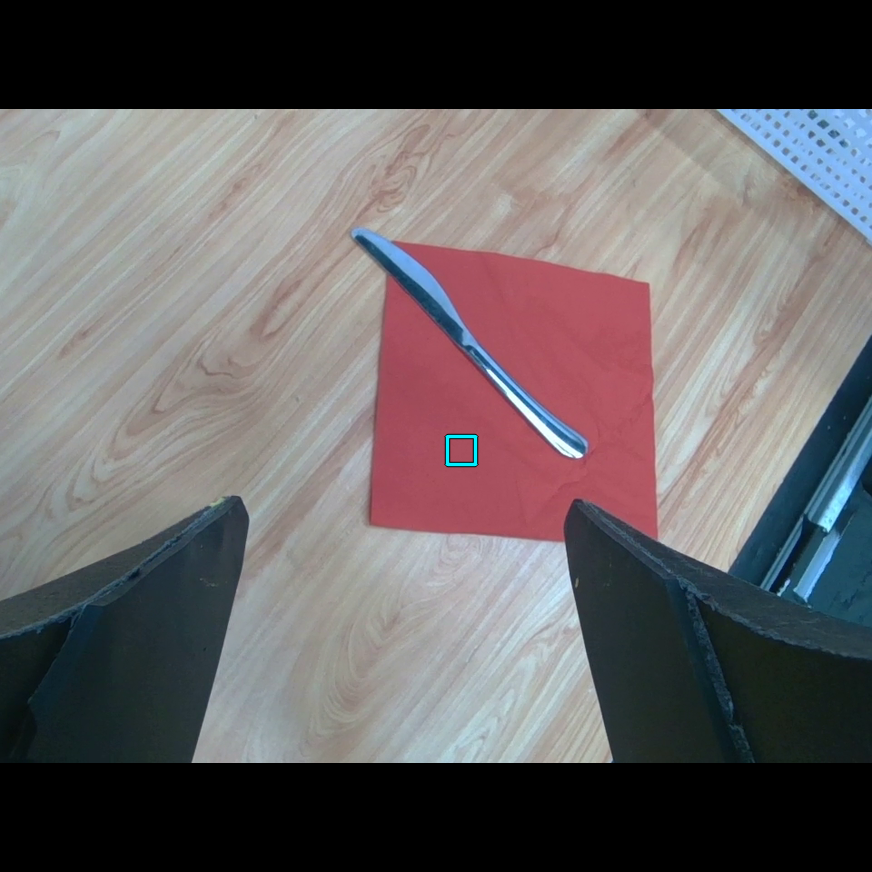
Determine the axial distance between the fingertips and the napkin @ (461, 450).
Approximately 17 centimetres.

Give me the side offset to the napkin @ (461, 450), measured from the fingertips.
4 centimetres to the right.

